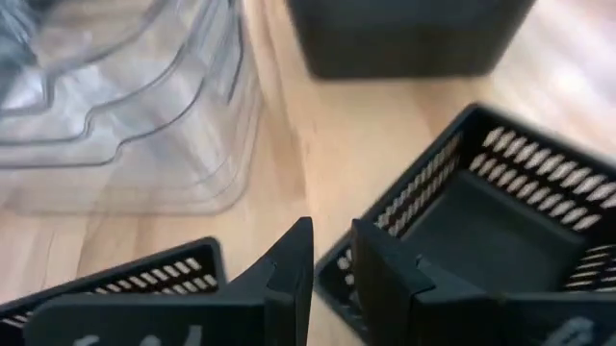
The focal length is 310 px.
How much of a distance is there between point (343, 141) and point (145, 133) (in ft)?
0.510

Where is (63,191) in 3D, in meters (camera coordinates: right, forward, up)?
(-0.173, 0.220, -0.012)

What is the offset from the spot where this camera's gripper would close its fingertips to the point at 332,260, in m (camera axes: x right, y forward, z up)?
(0.002, 0.048, -0.025)

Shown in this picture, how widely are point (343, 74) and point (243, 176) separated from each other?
0.137 meters

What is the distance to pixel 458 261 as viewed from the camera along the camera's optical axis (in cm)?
19.8

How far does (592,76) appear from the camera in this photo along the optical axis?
26.6cm

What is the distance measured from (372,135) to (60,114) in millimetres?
208

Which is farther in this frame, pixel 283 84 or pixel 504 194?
pixel 283 84

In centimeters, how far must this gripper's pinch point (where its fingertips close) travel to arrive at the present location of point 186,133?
10.8

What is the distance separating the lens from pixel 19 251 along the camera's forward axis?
9.83 inches

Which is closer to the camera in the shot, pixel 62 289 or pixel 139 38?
pixel 139 38

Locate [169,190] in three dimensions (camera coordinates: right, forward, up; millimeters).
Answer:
(-92, 209, -10)

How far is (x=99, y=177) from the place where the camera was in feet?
0.640

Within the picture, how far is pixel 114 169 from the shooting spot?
0.185m

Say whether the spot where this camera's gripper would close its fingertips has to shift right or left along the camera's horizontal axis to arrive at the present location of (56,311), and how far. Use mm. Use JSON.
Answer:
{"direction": "left", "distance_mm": 39}

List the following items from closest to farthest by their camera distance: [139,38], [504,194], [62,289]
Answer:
[139,38] < [62,289] < [504,194]

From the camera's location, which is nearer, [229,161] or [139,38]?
[139,38]

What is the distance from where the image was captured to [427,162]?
0.174 metres

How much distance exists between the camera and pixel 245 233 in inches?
9.12

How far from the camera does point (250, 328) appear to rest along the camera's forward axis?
3.7 cm

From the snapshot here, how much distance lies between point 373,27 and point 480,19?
7.9cm

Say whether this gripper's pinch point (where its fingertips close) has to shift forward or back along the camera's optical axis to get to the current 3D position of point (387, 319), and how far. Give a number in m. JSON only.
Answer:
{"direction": "back", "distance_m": 0.035}

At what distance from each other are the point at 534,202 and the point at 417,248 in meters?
0.082

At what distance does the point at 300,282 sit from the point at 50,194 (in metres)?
0.242

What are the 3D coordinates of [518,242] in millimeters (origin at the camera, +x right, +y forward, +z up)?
(136, 199, -43)

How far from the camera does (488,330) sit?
39mm

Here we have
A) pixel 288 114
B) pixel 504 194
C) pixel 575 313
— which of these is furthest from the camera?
pixel 288 114
